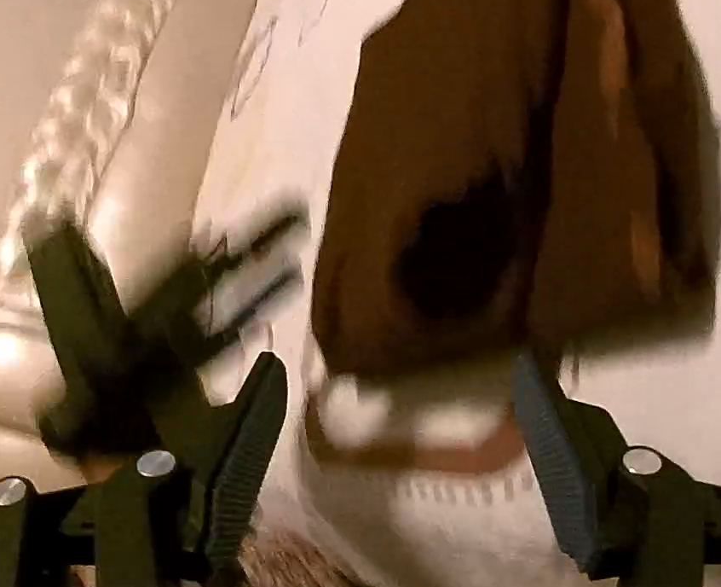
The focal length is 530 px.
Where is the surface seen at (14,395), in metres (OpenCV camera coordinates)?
(-0.792, 0.254, 0.994)

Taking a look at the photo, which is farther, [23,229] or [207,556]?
[23,229]

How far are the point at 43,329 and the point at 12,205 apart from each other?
39.8 centimetres

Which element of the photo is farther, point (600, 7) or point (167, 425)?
point (167, 425)

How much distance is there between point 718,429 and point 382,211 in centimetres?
18.6

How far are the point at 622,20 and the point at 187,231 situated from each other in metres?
1.19

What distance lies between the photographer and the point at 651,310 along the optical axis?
14.8 cm

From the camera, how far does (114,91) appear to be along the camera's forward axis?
1.32 m

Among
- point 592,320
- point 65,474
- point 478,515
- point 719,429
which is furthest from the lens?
point 65,474

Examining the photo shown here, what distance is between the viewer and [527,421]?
0.10m

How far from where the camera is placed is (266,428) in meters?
0.10

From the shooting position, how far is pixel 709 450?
0.392 feet

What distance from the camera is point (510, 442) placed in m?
0.19

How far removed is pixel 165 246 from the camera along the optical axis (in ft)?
3.97

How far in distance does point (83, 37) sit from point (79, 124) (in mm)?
366

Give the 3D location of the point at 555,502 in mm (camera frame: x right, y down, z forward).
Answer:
(33, 37, 82)

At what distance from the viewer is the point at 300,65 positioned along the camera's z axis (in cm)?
70.3

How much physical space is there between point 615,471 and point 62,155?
4.931ft

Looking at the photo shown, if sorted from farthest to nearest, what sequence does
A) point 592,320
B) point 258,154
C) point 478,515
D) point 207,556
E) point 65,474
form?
point 65,474 → point 258,154 → point 478,515 → point 592,320 → point 207,556

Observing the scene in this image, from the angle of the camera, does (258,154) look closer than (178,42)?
Yes

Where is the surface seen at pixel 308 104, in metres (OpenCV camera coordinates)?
(-0.063, -0.222, 0.590)

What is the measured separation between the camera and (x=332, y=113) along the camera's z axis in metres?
0.50

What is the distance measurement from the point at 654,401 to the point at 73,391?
0.723ft
